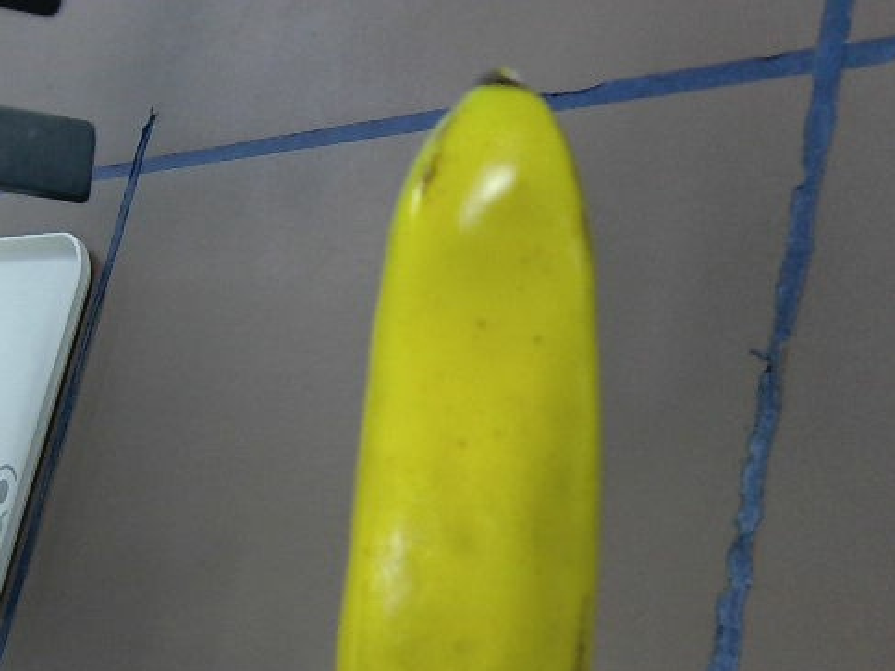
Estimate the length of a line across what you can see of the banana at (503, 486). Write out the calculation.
Real size ≈ 3.2 cm
Endpoints: (357, 474), (599, 494)
Size in pixels = √((599 - 357)² + (494 - 474)²) = 243 px
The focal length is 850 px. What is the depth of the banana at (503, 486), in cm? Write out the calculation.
Depth = focal length · real size / size in pixels = 850 · 3.2 / 243 = 11.2 cm
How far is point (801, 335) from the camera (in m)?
0.283
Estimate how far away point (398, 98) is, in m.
0.421
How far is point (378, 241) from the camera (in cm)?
40.8
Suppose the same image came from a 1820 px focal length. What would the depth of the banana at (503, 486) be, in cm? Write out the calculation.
Depth = focal length · real size / size in pixels = 1820 · 3.2 / 243 = 24.0 cm
